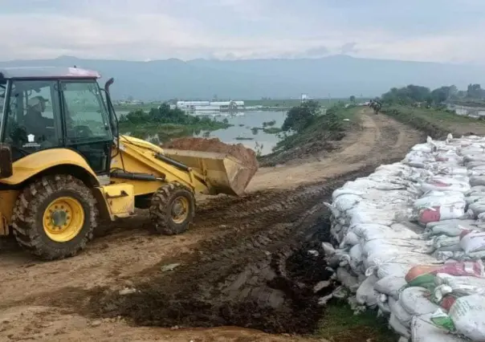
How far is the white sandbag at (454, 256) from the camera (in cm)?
488.3
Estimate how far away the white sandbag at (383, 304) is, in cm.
456.6
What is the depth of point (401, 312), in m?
4.211
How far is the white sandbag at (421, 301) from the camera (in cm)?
405.9
